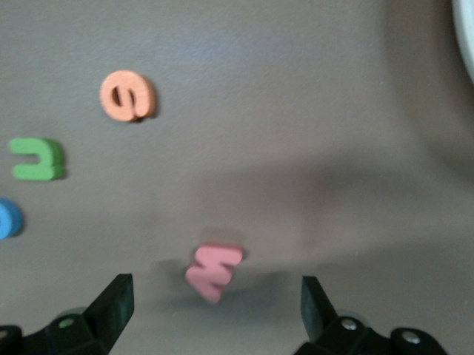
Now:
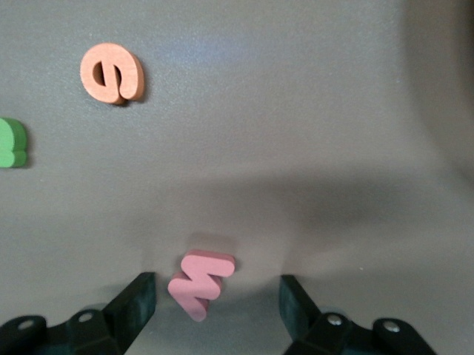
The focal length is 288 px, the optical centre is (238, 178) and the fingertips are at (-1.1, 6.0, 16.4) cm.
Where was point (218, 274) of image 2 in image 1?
[227, 263]
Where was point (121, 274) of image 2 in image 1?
[145, 265]
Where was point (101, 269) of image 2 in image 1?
[129, 261]
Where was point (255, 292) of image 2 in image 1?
[263, 276]
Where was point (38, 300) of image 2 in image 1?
[77, 287]
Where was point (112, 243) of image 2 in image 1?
[137, 239]
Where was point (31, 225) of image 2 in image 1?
[70, 226]
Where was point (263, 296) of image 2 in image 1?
[270, 279]
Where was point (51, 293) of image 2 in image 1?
[89, 282]
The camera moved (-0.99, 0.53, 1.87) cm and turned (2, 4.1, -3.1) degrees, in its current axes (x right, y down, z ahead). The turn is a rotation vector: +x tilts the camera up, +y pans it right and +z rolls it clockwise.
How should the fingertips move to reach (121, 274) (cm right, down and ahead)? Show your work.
In image 1: (145, 265)
Lens distortion: small
Corrected for the turn = (145, 265) rotated by (-2, -4.1, 3.1) degrees = (115, 273)
Disparity in x = 115 - 121 = -6 px, too small to triangulate
Depth by eye ≈ 14.6 cm
Right of the camera = (x - centre x) * depth / focal length = (121 - 238) * 14.6 / 288 = -5.9 cm
Down from the camera = (y - centre y) * depth / focal length = (274 - 178) * 14.6 / 288 = 4.9 cm
From the fingertips = (right, down, depth) - fingertips = (-5.9, 4.9, 14.6) - (-1.1, 6.0, 16.4) = (-4.8, -1.1, -1.8) cm
Would closing now pinch that exact spot? maybe
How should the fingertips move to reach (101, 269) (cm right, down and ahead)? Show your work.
In image 1: (129, 261)
Lens distortion: small
Corrected for the turn = (129, 261) rotated by (-2, -4.1, 3.1) degrees = (99, 268)
Disparity in x = 99 - 101 = -2 px, too small to triangulate
Depth by eye ≈ 14.6 cm
Right of the camera ≈ -7.1 cm
Down from the camera ≈ 4.7 cm
From the fingertips = (right, down, depth) - fingertips = (-7.1, 4.7, 14.6) - (-1.1, 6.0, 16.4) = (-6.0, -1.3, -1.8) cm
Would closing now pinch that exact spot? no
